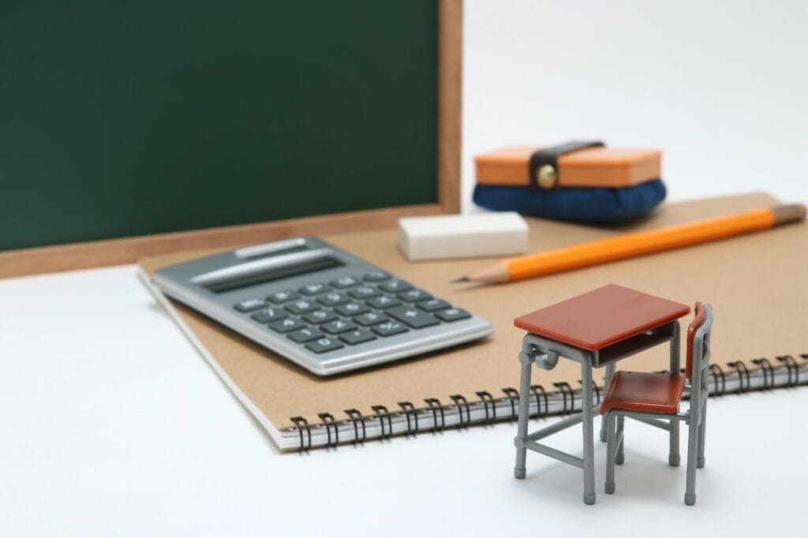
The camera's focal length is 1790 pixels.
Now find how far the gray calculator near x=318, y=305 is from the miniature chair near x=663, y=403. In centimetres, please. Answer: My estimate is 14.5cm.
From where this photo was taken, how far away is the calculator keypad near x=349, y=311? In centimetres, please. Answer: Approximately 53.7cm.
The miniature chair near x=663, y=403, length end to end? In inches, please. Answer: I'd put the miniature chair near x=663, y=403 at 2.0in.
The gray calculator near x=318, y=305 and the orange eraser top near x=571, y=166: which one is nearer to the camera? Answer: The gray calculator is closest.
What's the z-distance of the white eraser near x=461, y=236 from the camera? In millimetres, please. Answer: Its depth is about 613mm.
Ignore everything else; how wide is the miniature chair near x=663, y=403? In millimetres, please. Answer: I'd estimate 25mm.
